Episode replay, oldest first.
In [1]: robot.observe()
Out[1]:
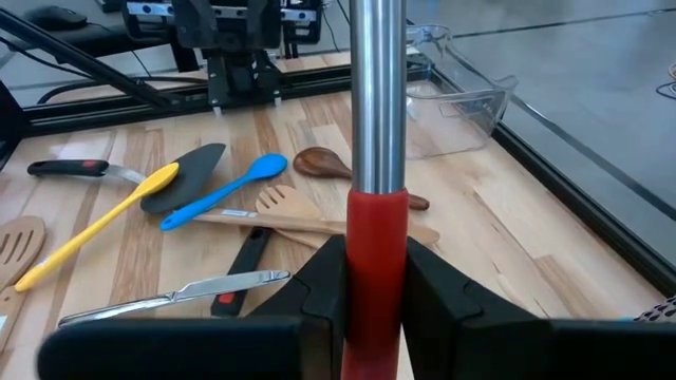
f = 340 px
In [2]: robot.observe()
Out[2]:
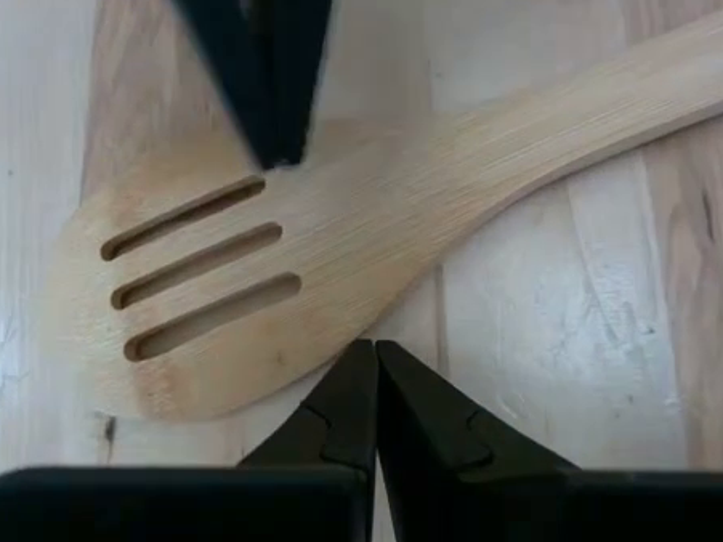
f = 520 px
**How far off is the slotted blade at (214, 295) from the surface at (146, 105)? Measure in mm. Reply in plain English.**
About 55 millimetres.

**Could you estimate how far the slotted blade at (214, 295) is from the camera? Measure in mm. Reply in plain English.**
Looks like 116 millimetres.

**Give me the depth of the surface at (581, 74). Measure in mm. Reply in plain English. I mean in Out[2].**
The surface at (581, 74) sits about 118 millimetres away.

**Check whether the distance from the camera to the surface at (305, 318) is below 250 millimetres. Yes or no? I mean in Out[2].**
Yes.

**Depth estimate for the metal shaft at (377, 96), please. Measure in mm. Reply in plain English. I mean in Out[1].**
Maybe 81 millimetres.

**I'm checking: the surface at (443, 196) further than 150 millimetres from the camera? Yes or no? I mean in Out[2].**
No.

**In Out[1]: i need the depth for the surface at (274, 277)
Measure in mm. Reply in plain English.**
Estimated at 320 millimetres.

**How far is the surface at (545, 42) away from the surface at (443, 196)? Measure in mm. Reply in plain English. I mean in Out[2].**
Looks like 44 millimetres.

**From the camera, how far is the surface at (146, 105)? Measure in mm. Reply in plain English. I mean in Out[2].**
131 millimetres or so.

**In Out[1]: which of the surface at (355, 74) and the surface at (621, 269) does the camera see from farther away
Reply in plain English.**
The surface at (621, 269) is more distant.

